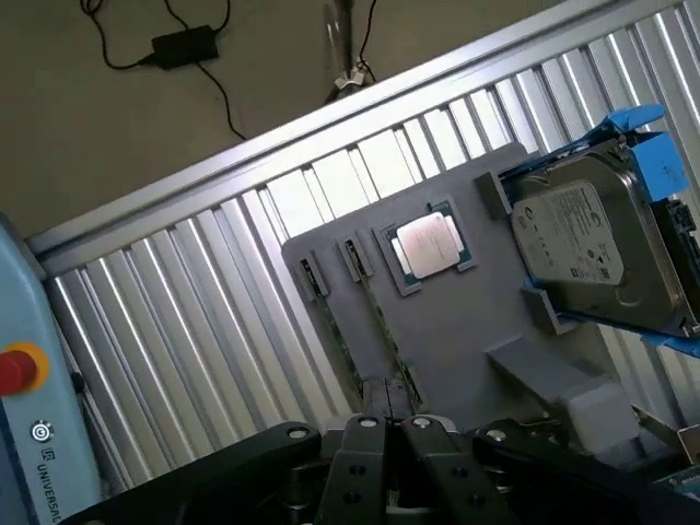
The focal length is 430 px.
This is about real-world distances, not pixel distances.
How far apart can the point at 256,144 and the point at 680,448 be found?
13.26 inches

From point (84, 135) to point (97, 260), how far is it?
1.09 metres

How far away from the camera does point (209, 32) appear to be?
118.0 centimetres

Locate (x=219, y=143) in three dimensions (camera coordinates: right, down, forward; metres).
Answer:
(-0.364, -0.348, 1.206)

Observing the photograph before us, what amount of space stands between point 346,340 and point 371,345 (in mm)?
20

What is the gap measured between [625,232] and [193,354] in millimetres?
311

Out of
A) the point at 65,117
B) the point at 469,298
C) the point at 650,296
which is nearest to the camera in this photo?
the point at 650,296

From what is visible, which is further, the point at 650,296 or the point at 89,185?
the point at 89,185

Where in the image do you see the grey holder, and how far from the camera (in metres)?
(461, 329), 0.339 metres

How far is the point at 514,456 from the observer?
9.5 centimetres

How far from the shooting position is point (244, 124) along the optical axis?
119.7 centimetres

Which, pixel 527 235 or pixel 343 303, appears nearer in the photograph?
pixel 527 235

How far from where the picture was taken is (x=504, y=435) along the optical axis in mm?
103

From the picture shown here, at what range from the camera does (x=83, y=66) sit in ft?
3.97

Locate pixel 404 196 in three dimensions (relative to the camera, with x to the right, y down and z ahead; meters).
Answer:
(0.043, -0.056, 0.338)

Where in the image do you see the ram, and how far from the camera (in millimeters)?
(380, 329), 340 millimeters

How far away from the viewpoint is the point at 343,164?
0.34 metres

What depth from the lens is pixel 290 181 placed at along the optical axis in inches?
13.60

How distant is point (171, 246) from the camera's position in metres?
0.35
